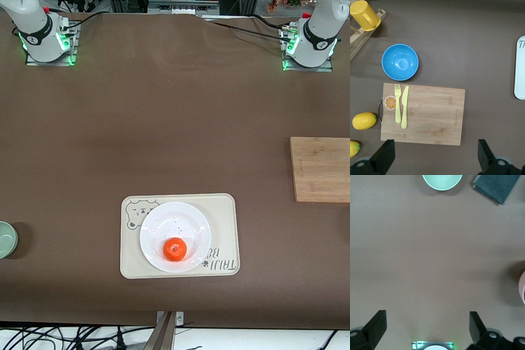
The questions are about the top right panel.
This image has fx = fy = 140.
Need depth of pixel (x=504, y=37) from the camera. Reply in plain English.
Depth: 57.4 centimetres.
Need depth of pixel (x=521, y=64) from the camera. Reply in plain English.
Depth: 57.4 centimetres.
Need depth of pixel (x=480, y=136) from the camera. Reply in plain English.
Depth: 59.3 centimetres.
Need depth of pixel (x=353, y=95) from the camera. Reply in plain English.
Depth: 59.3 centimetres.
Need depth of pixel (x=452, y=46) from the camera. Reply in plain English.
Depth: 57.8 centimetres.
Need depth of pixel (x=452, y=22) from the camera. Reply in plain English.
Depth: 57.4 centimetres.
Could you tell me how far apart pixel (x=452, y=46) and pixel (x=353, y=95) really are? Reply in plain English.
Around 45.0 centimetres.
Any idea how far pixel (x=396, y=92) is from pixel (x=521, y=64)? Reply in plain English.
Close to 53.0 centimetres.
